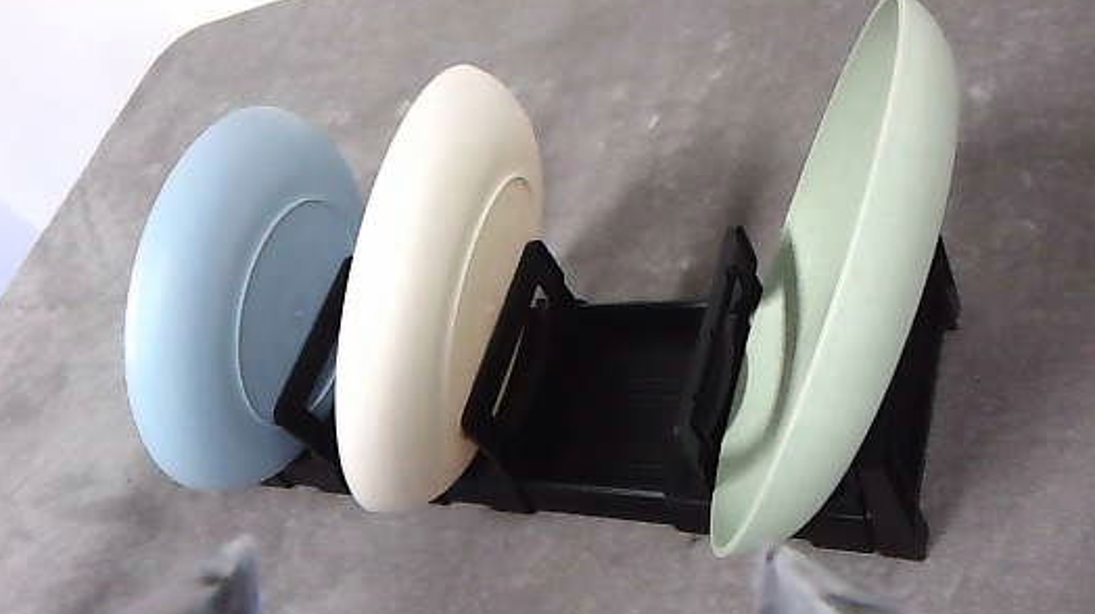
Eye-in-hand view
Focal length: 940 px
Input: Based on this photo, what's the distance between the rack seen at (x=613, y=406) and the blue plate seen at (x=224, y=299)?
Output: Somewhere around 190 mm.
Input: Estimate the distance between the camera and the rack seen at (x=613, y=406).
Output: Maybe 465 mm.
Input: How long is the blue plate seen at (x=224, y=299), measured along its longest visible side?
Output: Around 184 mm, longest side.
